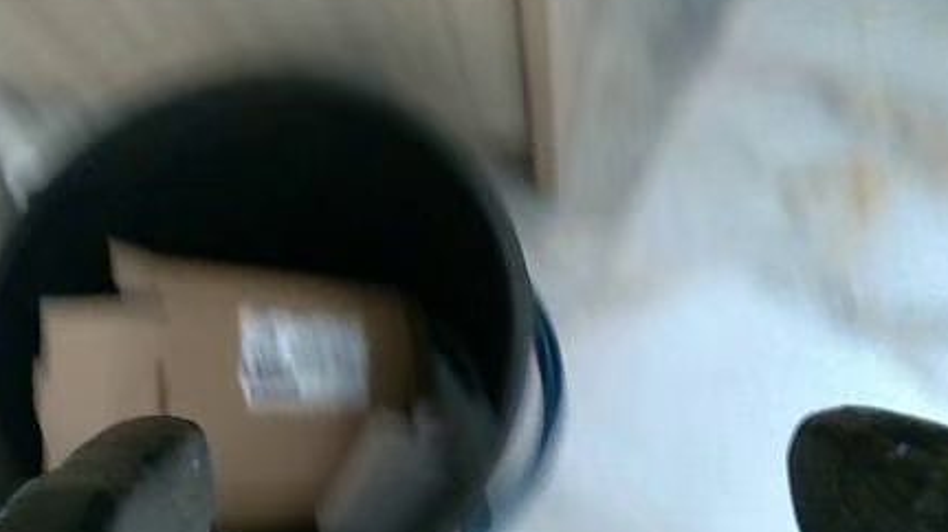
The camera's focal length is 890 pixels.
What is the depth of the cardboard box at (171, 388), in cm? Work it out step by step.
True size ≈ 21.3 cm
Edges: (40, 367), (364, 421)
Size in pixels = √((364 - 40)² + (421 - 367)²) = 328 px
Depth = focal length × true size / size in pixels = 890 × 21.3 / 328 = 57.8 cm
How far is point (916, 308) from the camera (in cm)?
61.5
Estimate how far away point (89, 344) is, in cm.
49.7
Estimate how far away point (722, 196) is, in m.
0.651
